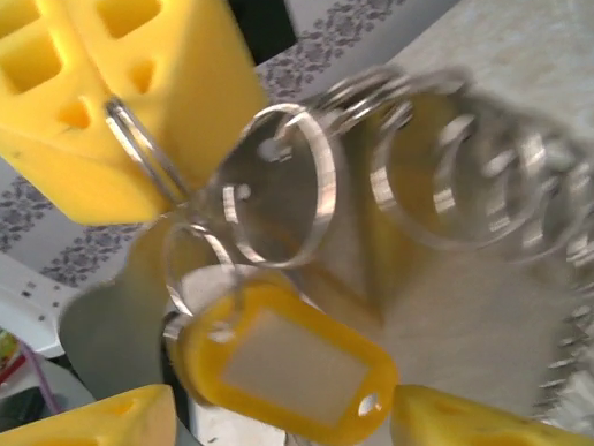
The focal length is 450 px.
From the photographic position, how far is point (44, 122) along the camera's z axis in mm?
72

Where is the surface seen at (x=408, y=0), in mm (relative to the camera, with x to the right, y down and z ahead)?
(170, -340, 706)

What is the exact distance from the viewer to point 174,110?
72 millimetres

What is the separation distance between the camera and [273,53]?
5.78 inches

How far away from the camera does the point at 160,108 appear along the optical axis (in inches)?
2.75

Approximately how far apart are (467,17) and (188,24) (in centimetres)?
66.7

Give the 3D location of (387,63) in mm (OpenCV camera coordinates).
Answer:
(137, -241, 699)

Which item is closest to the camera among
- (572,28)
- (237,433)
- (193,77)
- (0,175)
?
(193,77)

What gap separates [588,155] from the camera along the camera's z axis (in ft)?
1.308

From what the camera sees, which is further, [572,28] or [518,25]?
[518,25]

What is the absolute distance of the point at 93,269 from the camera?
0.801 meters

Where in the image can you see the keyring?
(455, 186)

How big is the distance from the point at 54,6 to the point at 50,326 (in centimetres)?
42.8

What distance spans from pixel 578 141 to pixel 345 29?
0.407 metres

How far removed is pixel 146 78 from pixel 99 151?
1.4 centimetres

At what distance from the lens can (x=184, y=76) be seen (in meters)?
0.073

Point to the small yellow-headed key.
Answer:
(283, 368)

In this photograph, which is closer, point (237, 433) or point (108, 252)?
point (237, 433)

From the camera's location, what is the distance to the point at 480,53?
1.878 ft
